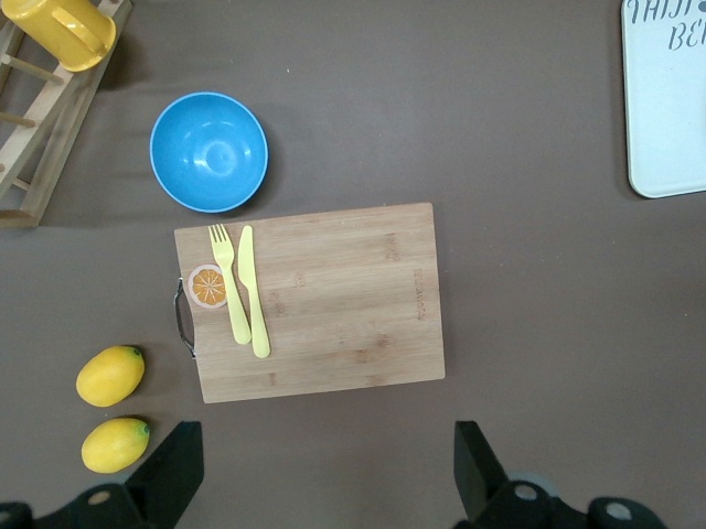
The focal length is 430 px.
the orange seen at (206,285) relative to gripper: Left: 182 mm, up: 7 mm, forward: 383 mm.
fingertip line-up move for the pale yellow knife seen at (246,252): Left: 130 mm, up: 49 mm.
wrist-cam vertical offset from the gripper axis to the cutting board seen at (349,278): Up: 16 mm.
